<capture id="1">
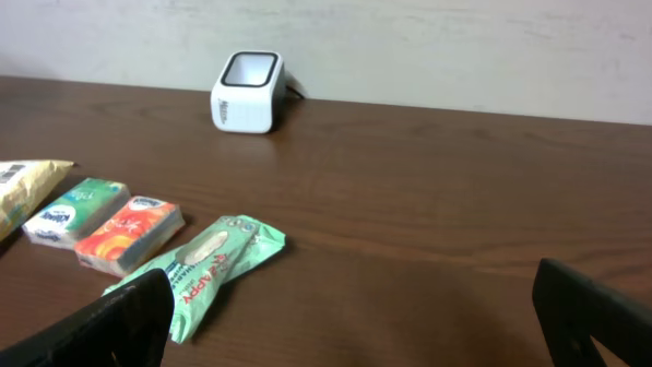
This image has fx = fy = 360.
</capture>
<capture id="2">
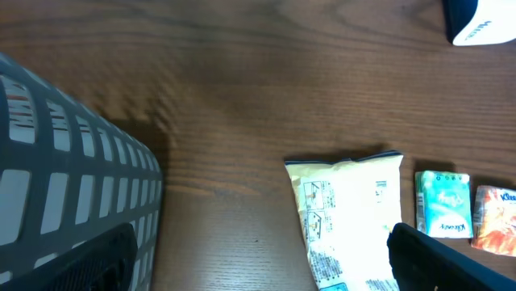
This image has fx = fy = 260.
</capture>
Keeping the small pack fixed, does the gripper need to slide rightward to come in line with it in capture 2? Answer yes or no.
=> yes
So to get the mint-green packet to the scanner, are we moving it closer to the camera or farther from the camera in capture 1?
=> farther
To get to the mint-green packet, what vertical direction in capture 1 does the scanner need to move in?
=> down
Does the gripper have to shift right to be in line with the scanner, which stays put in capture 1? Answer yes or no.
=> no
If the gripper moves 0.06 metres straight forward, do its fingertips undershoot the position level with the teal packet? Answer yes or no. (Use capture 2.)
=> yes
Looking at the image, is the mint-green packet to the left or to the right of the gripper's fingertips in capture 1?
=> left
